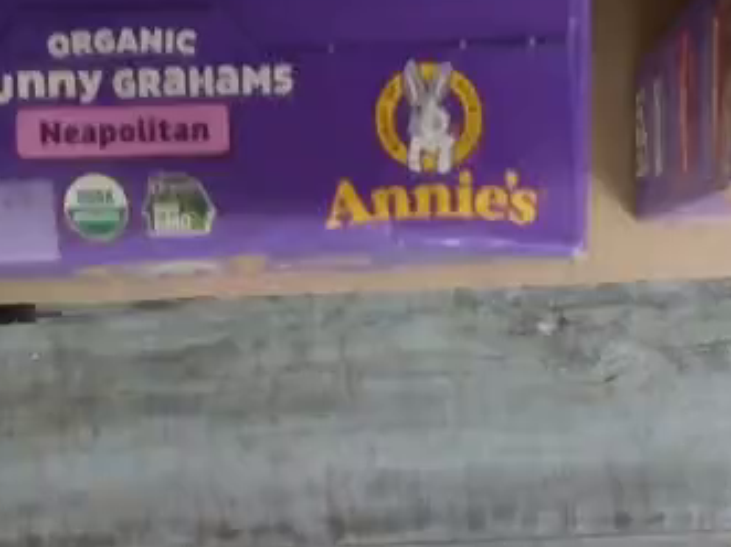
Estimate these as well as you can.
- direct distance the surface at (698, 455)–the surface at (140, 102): 0.31 metres
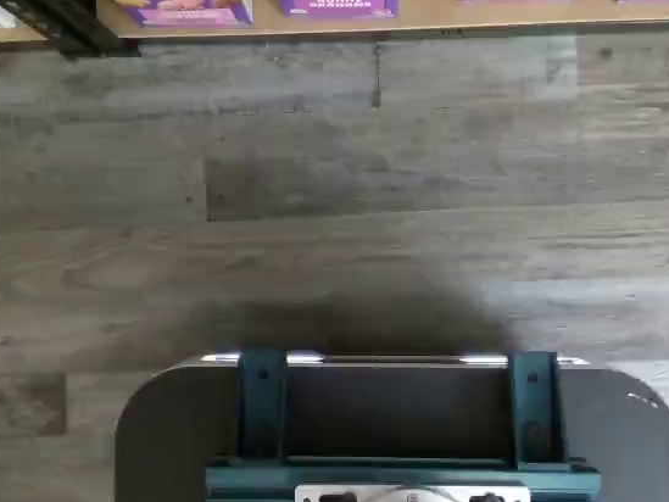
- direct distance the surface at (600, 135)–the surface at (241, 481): 0.67 metres
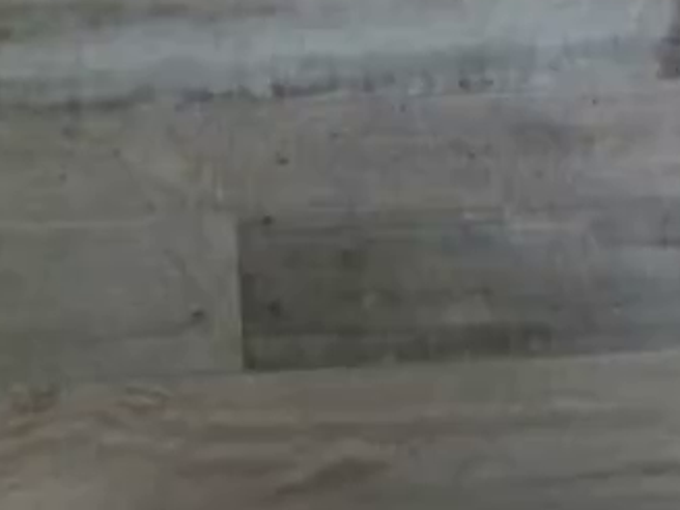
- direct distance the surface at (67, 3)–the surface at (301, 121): 0.14 metres
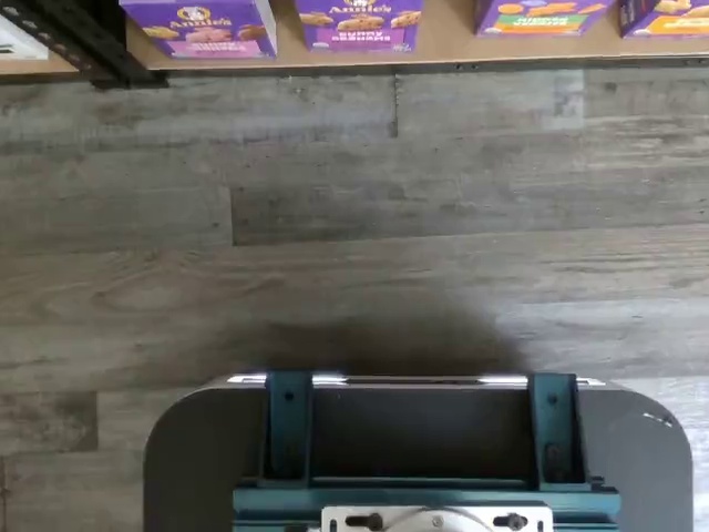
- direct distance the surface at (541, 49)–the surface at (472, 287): 0.33 metres
